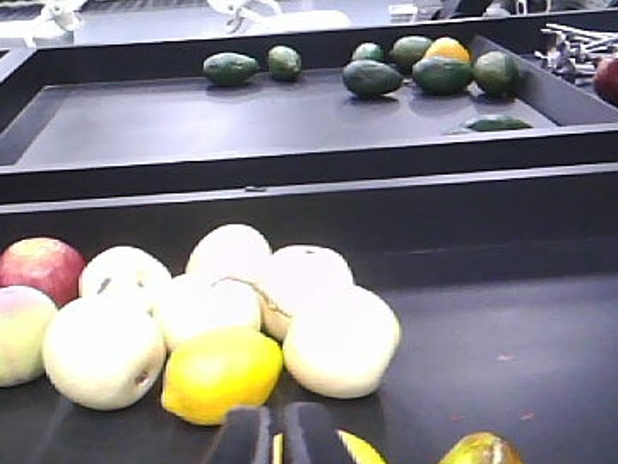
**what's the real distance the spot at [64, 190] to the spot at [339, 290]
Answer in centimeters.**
41.7 centimeters

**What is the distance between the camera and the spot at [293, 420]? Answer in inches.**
4.5 inches

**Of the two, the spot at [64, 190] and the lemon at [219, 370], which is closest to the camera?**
the lemon at [219, 370]

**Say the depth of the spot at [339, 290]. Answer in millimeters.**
622 millimeters

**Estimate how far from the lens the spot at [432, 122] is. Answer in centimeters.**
126.4 centimeters

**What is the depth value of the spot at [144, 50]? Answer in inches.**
62.9 inches

